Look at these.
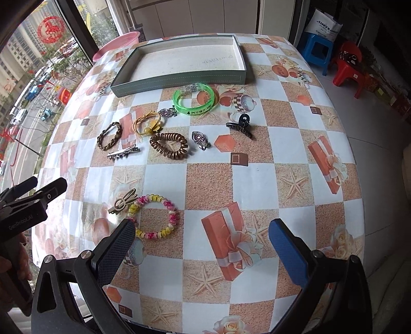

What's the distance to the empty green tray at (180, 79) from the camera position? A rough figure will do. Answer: The depth is 10 inches.
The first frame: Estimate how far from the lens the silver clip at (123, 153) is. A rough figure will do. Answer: 9 inches.
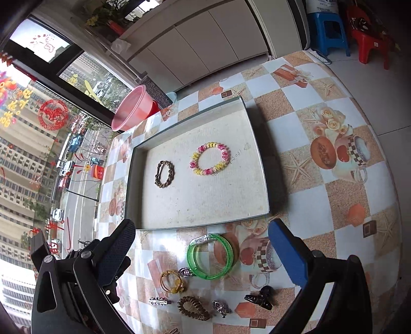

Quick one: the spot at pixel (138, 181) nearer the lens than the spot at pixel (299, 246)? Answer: No.
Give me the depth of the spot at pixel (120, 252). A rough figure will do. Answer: Depth: 3 inches.
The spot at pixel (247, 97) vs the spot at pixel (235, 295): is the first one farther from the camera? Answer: Yes.
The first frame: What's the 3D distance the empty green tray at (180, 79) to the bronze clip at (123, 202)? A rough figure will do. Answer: I'd say 10 inches.
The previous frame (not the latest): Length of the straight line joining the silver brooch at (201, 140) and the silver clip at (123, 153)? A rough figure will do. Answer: 5 inches or so.
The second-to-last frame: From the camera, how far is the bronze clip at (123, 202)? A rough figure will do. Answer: Maybe 8 inches.
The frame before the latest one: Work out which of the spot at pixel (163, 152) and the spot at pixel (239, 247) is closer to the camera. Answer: The spot at pixel (239, 247) is closest.
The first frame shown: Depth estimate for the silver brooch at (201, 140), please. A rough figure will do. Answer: The camera is 9 inches from the silver brooch at (201, 140).
